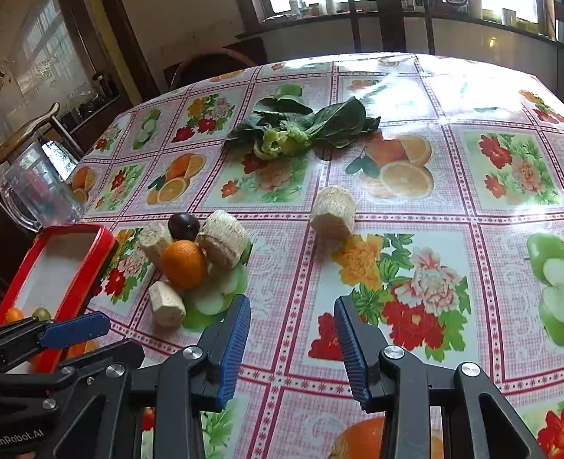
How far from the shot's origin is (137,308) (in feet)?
0.617

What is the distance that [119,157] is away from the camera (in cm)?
39.1

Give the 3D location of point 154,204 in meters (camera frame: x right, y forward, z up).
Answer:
(-0.147, 0.282, 0.029)

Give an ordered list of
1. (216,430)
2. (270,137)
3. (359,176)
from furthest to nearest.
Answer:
(270,137) > (359,176) > (216,430)

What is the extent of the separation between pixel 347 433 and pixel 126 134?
525 millimetres

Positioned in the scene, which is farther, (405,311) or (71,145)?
(71,145)

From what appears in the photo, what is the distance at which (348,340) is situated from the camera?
0.089 meters

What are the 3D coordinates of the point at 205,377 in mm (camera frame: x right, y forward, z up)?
(-24, 71, -46)

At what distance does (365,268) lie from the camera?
16.3 cm

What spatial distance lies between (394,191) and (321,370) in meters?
0.145

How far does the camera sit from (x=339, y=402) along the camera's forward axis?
0.113 metres

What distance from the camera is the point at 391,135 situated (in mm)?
237

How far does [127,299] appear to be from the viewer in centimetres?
19.7

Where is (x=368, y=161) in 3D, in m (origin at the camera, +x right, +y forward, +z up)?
(0.078, 0.229, 0.061)

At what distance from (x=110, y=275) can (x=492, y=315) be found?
314mm

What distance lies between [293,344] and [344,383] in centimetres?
3.8

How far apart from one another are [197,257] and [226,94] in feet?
0.963

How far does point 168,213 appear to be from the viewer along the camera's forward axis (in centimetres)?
26.0

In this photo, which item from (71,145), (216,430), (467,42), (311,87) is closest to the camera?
(216,430)

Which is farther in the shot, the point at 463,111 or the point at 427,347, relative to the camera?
the point at 463,111

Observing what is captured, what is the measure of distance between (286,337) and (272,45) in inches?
62.34

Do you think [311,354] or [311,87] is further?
[311,87]

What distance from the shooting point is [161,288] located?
0.541ft
